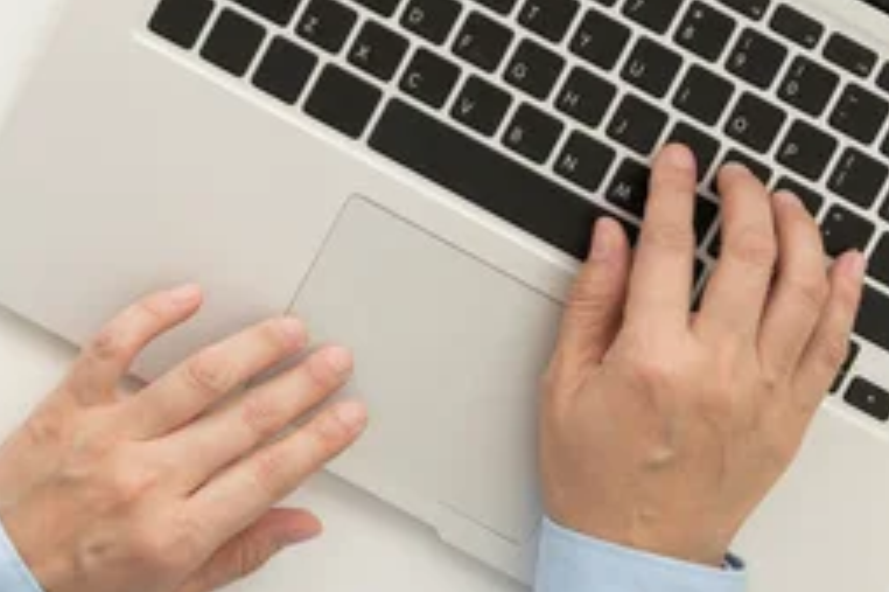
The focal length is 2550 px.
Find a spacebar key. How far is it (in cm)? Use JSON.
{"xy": [488, 176], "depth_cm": 81.8}
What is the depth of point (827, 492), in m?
0.823
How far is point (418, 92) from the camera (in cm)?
81.7
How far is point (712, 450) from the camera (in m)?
0.809
